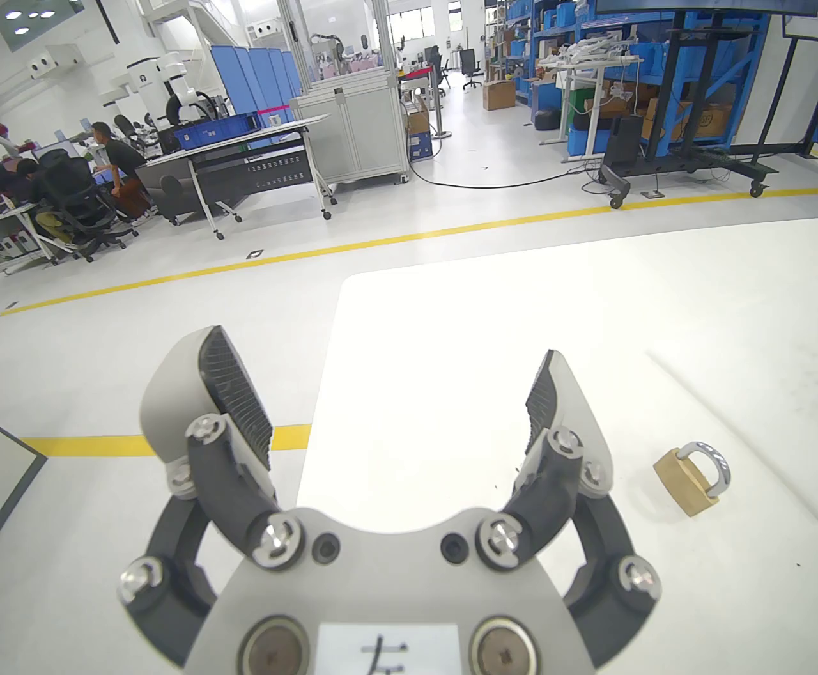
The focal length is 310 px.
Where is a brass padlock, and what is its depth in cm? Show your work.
Location: (682, 479)
Endpoints: (679, 449), (715, 503)
Apparent size = √((715 - 679)² + (503 - 449)²) = 65 px
Real size ≈ 4.4 cm
Distance = focal length × real size / apparent size = 310 × 4.4 / 65 = 21.0 cm
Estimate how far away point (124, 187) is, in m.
3.69
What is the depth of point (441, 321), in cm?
42.2
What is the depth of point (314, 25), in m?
2.75
